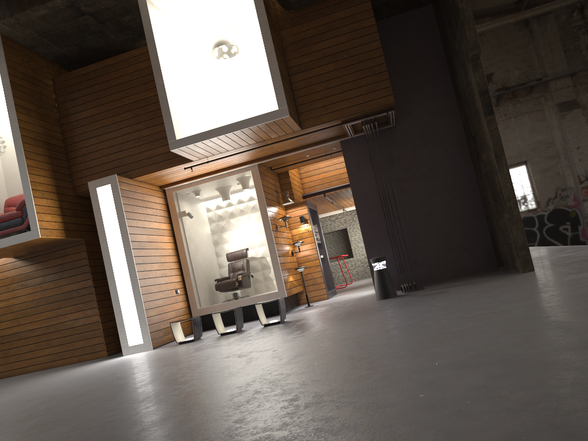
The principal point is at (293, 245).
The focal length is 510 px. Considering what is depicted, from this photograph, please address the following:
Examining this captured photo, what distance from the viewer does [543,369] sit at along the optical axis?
2405 mm

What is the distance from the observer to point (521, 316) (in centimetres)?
394

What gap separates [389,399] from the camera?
248cm

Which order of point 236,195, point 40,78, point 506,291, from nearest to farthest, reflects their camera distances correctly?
point 506,291, point 40,78, point 236,195

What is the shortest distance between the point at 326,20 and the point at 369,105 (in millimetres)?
1644

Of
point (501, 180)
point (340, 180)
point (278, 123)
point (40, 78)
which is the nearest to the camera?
point (501, 180)

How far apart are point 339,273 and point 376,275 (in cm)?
1105

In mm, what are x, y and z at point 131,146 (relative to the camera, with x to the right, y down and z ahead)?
(-2954, -1817, 9263)

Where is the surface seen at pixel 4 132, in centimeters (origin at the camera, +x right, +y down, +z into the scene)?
(-561, -219, 988)

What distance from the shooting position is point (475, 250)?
9317mm

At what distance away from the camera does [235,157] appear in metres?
9.42

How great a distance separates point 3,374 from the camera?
32.1ft

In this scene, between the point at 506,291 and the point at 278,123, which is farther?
the point at 278,123

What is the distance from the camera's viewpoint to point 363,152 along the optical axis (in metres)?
9.77

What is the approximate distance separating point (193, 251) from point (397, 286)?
429 cm

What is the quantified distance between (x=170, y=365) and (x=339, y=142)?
5.86 meters

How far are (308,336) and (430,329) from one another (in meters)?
1.74

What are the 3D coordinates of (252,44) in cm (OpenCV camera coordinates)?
(-79, -381, 961)

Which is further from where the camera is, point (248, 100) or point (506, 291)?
point (248, 100)

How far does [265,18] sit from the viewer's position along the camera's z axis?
7.78 meters

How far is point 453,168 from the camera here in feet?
30.9

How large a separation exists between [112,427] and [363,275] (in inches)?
641

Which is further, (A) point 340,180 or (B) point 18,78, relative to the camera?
(A) point 340,180
